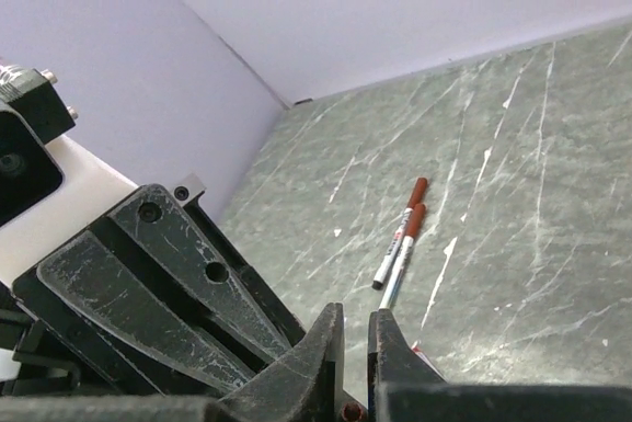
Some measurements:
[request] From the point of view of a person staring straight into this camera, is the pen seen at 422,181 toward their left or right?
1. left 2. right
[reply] 1
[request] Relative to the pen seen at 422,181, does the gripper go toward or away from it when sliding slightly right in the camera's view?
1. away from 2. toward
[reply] 2
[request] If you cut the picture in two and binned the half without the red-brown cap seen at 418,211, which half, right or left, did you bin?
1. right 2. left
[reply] 2
